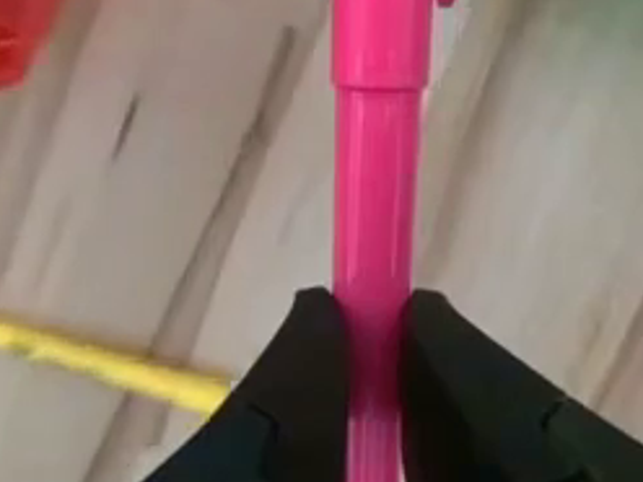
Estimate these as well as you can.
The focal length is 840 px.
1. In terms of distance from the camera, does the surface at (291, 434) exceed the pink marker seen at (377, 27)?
No.
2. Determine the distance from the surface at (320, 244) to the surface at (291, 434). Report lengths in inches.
8.6 in.
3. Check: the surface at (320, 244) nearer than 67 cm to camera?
Yes.
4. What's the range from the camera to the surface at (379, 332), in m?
0.101 m.
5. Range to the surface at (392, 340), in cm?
10.0 cm.
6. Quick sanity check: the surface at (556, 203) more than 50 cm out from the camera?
No.
